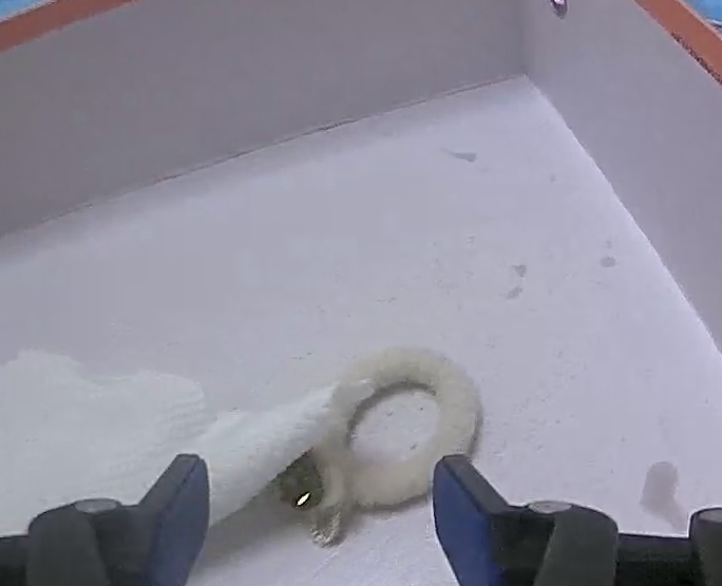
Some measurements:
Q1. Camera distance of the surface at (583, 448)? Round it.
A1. about 27 cm

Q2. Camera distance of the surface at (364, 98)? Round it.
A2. about 39 cm

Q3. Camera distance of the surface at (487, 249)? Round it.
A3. about 33 cm

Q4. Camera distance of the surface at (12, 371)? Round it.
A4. about 33 cm

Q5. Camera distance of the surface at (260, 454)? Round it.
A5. about 24 cm

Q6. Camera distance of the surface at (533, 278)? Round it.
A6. about 32 cm

